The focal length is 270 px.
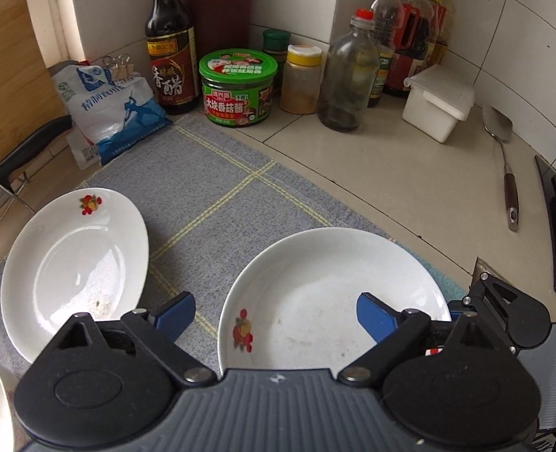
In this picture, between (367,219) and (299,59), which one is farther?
(299,59)

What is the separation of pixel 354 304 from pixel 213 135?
26.3cm

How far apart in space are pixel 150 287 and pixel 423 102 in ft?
1.451

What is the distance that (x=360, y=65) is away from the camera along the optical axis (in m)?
0.276

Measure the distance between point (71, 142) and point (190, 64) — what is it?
19.6cm

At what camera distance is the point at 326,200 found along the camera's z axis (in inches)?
10.98

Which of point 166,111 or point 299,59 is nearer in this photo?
point 299,59

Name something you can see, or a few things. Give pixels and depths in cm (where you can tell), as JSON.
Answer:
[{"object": "metal spatula", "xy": [505, 162]}, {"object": "white box", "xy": [438, 102], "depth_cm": 32.3}, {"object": "salt bag", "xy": [114, 111], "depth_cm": 27.5}, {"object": "glass bottle", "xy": [347, 75]}, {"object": "green-lidded jar", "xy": [239, 89], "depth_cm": 29.7}, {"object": "vinegar bottle", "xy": [170, 60], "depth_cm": 28.5}]

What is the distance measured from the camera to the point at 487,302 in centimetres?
16.7

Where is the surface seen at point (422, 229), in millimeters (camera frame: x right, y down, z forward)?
(161, 3, 271)

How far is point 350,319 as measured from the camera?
204 millimetres

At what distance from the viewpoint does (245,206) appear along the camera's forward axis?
0.881 ft

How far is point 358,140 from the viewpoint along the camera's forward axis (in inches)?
13.79

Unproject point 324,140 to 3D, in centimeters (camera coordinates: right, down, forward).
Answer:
(6.2, -11.4, 34.4)

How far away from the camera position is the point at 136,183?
27.7 cm

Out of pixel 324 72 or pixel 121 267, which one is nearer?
pixel 121 267

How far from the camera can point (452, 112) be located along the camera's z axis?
0.314 metres

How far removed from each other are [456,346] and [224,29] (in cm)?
44.1
